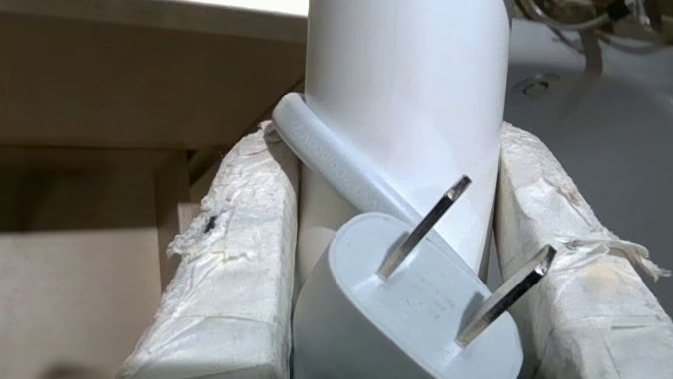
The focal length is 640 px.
distance the point at (142, 52) to the point at (37, 250) (cm): 50.2
the point at (665, 133) camera range (cm): 121.9
depth at the point at (93, 367) (cm): 89.0
